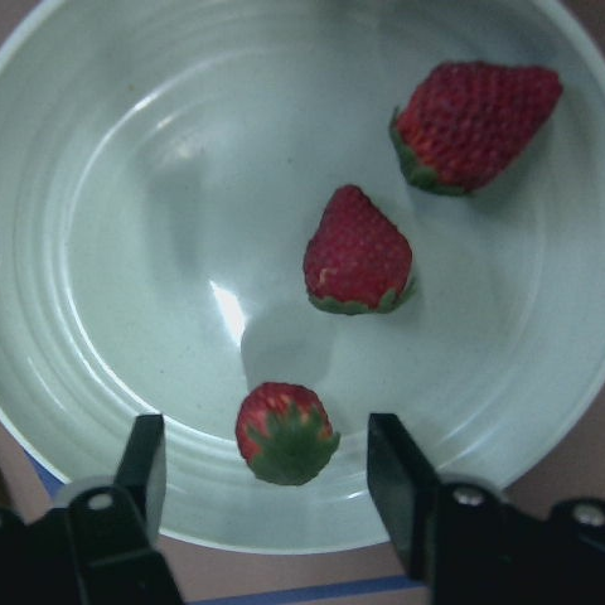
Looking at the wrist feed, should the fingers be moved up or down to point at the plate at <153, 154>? Up.
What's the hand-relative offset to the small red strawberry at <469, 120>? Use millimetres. 46mm to the right, 83mm up, 3mm back.
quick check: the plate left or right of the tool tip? Left.
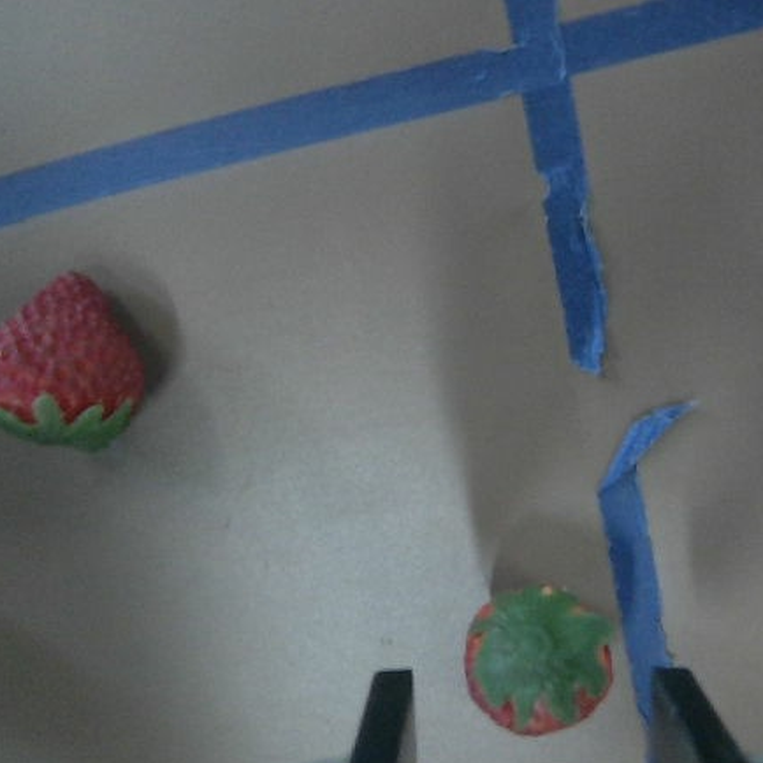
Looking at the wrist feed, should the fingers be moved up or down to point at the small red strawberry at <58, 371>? Up.
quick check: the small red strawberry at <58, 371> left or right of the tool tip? Left.
